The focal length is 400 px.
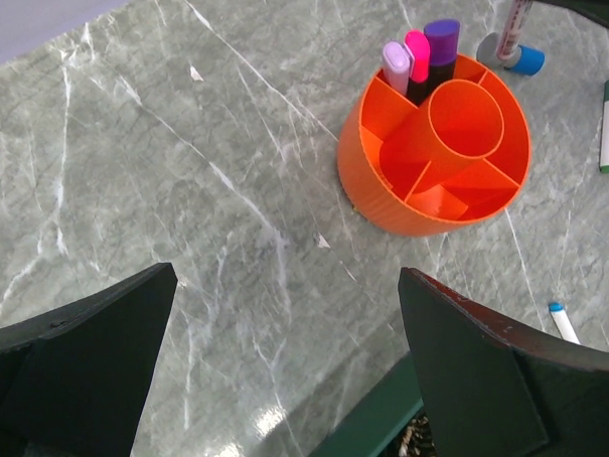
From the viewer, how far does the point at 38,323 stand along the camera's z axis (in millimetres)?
87

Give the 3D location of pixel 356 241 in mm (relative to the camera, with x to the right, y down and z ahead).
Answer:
(51, 12, 382)

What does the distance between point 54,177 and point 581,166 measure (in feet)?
1.819

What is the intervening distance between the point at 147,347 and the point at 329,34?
377mm

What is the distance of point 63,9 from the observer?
1.096 feet

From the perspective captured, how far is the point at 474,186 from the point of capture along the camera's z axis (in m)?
0.351

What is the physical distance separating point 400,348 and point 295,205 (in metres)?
0.170

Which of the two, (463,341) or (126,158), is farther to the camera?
(126,158)

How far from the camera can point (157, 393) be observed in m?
0.322

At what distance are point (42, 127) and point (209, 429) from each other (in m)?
0.291

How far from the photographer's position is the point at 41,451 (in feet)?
0.251

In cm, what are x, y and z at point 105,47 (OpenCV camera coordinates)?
(-17.9, -16.3, 34.9)

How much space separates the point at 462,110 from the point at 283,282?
21.0 centimetres

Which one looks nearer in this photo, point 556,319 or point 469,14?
point 556,319

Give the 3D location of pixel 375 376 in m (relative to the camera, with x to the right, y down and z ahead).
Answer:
(0.067, 0.139, 0.368)

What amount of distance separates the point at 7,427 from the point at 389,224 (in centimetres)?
30.3

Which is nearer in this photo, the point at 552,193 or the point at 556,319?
the point at 556,319

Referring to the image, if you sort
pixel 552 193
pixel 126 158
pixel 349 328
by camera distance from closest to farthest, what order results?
1. pixel 126 158
2. pixel 349 328
3. pixel 552 193

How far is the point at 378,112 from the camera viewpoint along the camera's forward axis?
33.8 cm

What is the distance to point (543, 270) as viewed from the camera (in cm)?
42.9

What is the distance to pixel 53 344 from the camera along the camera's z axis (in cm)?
7.7

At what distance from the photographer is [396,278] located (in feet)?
1.267

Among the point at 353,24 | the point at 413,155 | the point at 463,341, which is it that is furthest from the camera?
the point at 353,24
